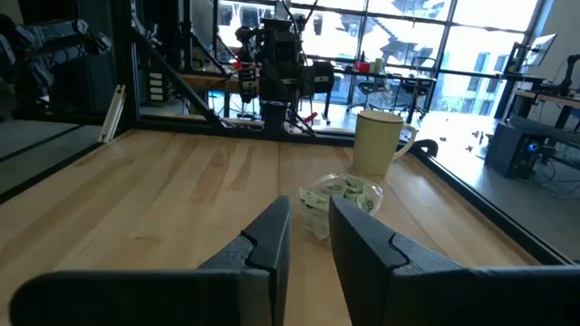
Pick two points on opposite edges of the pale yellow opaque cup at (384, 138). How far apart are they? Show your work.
Physical size ≈ 12.5 cm
Edge pixels: (380, 174), (388, 113)
Size in pixels = √((388 - 380)² + (174 - 113)²) = 62 px
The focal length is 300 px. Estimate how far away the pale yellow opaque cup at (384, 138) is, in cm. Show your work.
Depth = focal length · physical size / size in pixels = 300 · 12.5 / 62 = 60.5 cm
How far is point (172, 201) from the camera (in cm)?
44.1
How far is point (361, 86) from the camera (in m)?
4.406
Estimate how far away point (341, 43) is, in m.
4.533
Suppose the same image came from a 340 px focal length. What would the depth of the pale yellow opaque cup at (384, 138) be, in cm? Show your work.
Depth = focal length · physical size / size in pixels = 340 · 12.5 / 62 = 68.5 cm
